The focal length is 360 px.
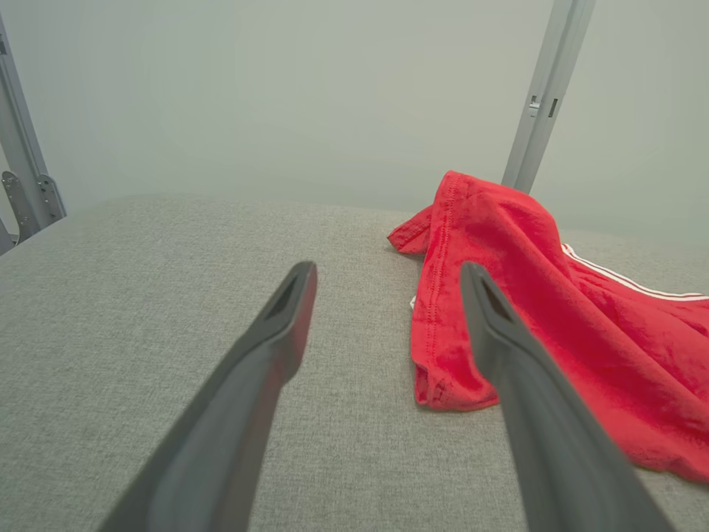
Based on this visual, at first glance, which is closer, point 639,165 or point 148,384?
point 148,384

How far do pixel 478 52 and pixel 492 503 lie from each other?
2.217ft

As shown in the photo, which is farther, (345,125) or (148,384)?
(345,125)

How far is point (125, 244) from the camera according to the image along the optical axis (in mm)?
351

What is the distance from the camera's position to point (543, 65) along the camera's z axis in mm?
618

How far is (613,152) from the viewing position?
0.699 m

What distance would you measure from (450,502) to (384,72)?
65.5 cm

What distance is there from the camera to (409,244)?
35.3 centimetres

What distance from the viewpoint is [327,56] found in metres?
0.628

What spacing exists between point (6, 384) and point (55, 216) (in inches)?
30.36

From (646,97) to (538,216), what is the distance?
63.4 centimetres

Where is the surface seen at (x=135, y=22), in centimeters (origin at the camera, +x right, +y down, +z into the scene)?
(-37.7, -42.0, 61.3)

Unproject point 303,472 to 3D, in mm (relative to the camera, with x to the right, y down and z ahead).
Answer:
(-26, 106, 189)

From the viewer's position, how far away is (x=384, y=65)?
2.070ft

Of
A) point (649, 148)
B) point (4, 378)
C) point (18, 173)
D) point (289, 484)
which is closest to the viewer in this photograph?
point (289, 484)

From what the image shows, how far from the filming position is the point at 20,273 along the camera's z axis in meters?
0.312

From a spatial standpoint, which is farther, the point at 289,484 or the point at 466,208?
the point at 466,208

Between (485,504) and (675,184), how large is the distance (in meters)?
0.882

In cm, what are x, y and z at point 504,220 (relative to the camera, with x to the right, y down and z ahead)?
(11.1, -3.4, 26.2)

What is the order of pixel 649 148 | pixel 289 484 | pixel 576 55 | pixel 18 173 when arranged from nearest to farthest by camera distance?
pixel 289 484 → pixel 576 55 → pixel 649 148 → pixel 18 173

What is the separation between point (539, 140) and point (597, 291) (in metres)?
0.555

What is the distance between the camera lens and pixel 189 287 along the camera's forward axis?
0.979 ft

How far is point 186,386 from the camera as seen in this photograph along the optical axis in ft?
0.732
